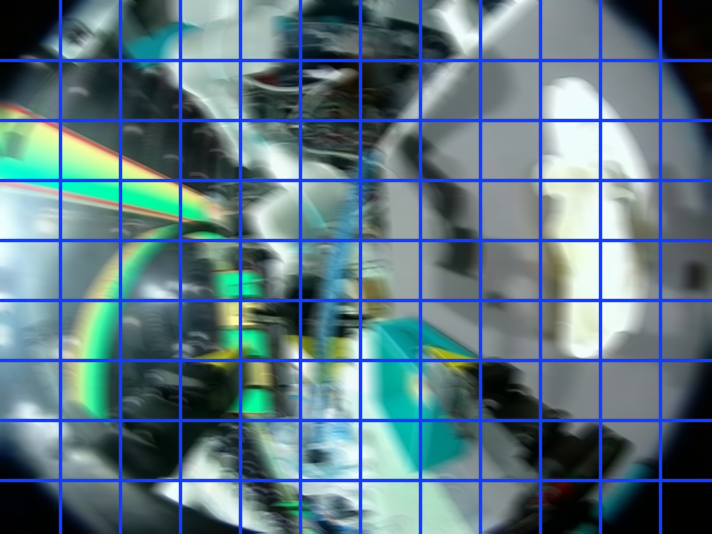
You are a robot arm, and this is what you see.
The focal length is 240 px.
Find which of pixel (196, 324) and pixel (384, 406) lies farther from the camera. Pixel (196, 324).
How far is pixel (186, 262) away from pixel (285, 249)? Roughly 583.3cm.
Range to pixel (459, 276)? Roughly 47.6cm.
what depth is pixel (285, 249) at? Roughly 37.7cm.
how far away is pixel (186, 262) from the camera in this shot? Roughly 478.2cm.
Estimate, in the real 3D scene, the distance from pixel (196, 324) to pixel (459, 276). Roughly 629.6cm.
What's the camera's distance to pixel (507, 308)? Roughly 33.2cm.
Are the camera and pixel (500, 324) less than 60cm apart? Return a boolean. True
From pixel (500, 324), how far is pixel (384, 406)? Roughly 52.3cm.
